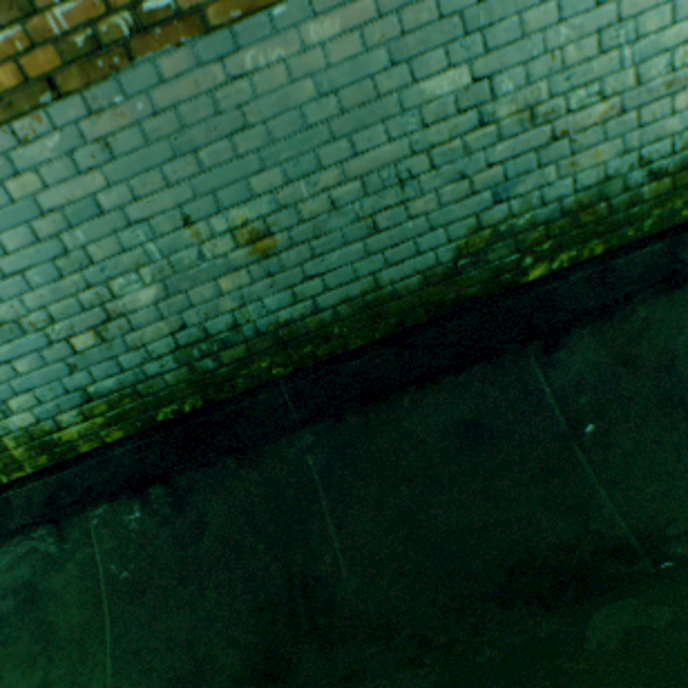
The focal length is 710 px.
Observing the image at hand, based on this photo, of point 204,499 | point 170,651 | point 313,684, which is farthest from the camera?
point 204,499

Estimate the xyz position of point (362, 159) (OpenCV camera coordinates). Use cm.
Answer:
(7, -77, 334)

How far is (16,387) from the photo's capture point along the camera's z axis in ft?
11.7

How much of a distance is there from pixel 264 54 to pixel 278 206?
602 mm

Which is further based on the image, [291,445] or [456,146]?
[291,445]

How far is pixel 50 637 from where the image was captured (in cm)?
344

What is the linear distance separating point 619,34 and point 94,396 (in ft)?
9.49

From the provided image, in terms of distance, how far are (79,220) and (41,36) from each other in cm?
69

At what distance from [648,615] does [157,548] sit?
2.37 metres

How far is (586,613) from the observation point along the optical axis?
293 centimetres

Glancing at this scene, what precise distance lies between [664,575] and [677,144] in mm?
1993

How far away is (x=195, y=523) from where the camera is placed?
364 centimetres

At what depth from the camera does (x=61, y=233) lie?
3234 mm

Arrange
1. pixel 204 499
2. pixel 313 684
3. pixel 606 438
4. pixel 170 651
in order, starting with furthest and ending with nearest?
pixel 204 499 → pixel 606 438 → pixel 170 651 → pixel 313 684

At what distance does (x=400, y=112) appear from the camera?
3.28 metres

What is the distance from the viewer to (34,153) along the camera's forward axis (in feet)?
10.0

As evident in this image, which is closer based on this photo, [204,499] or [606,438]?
[606,438]

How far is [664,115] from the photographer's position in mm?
3522

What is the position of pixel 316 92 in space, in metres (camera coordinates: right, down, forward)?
(-0.12, -0.99, 3.17)

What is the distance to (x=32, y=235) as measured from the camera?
3.21 metres

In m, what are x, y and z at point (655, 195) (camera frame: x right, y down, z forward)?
(1.50, -0.67, 3.72)

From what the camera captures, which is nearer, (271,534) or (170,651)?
(170,651)

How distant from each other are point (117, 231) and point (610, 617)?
8.90 ft
